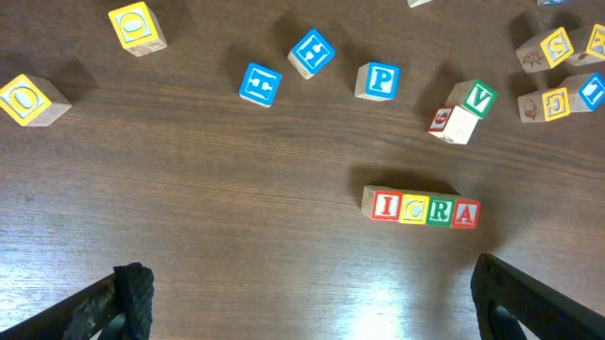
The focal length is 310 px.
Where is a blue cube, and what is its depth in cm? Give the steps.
Pixel: (261, 79)
Endpoints: (253, 102), (267, 68)
Size in pixels = √((267 - 253)² + (102 - 68)²) = 37 px
Real size ≈ 3.2 cm
Distance = focal length × real size / size in pixels = 310 × 3.2 / 37 = 26.8 cm
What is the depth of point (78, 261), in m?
0.29
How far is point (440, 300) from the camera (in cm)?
36.9
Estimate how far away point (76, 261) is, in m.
0.29
